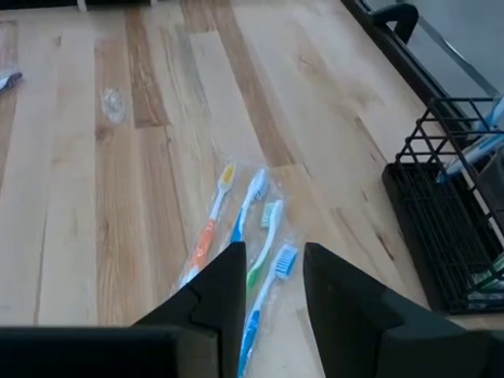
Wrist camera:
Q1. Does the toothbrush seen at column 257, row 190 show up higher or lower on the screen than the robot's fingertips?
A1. higher

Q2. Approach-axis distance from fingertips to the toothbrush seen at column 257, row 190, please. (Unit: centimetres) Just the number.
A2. 23.2

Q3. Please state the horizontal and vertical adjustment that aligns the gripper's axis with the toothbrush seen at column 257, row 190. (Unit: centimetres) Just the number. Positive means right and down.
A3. [0.4, 6.2]

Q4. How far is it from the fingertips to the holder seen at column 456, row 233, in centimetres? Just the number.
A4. 27.7

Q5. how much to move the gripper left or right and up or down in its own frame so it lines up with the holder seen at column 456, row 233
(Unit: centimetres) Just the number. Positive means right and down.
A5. [18.3, 8.7]

